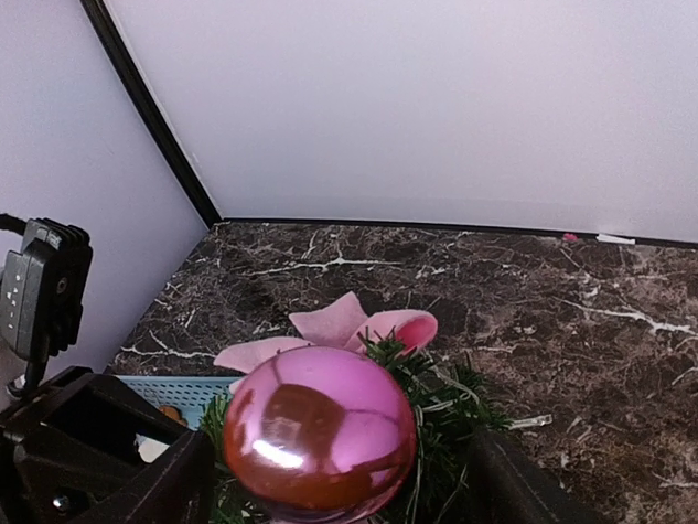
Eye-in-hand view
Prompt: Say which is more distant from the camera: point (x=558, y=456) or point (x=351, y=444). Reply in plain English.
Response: Ranking point (x=558, y=456) and point (x=351, y=444) by depth, the farther comes out as point (x=558, y=456).

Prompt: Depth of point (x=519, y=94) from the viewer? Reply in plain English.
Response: The depth at point (x=519, y=94) is 42.0 centimetres.

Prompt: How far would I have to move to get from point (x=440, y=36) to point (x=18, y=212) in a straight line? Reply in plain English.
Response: The distance of point (x=440, y=36) from point (x=18, y=212) is about 68.9 centimetres.

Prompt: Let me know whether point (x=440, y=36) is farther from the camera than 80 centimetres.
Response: No.

